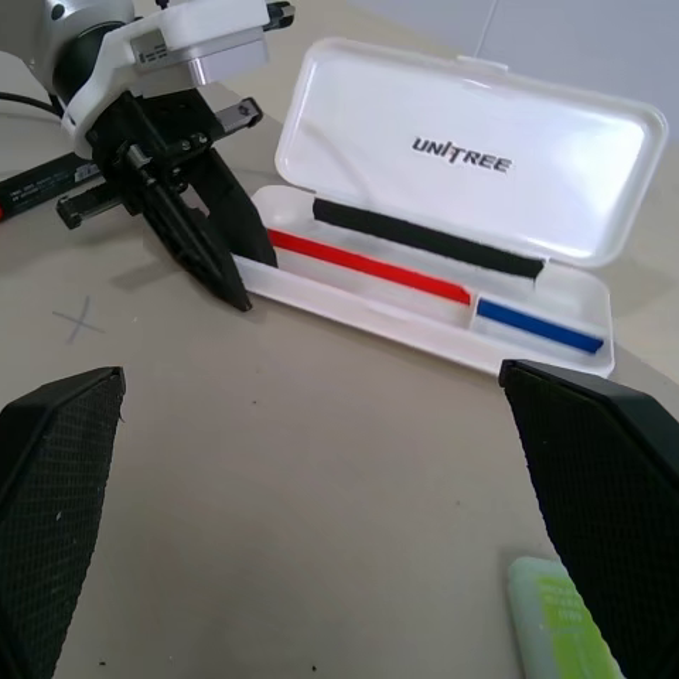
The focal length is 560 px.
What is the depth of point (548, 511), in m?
0.086
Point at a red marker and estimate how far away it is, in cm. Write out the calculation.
Position in the image: (13, 197)
Edges: (4, 180), (19, 213)
Span in pixels = √((19 - 4)² + (213 - 180)²) = 36 px
Real span ≈ 1.8 cm
Depth = focal length × real span / span in pixels = 560 × 1.8 / 36 = 28.0 cm
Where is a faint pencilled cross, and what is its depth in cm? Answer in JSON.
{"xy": [78, 321], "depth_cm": 24.5}
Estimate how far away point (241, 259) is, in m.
0.264
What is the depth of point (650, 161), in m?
0.263
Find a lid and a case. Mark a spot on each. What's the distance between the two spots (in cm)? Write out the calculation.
Lid: pixel (463, 147), depth ≈ 28.9 cm
Case: pixel (522, 166), depth ≈ 28.2 cm
Offset in the image plane ≈ 3.0 cm
Depth offset = 28.9 - 28.2 = 0.7 cm
Straight-line distance = √(offset in the image plane² + depth offset²) = √(3.0² + 0.7²) = 3.1 cm
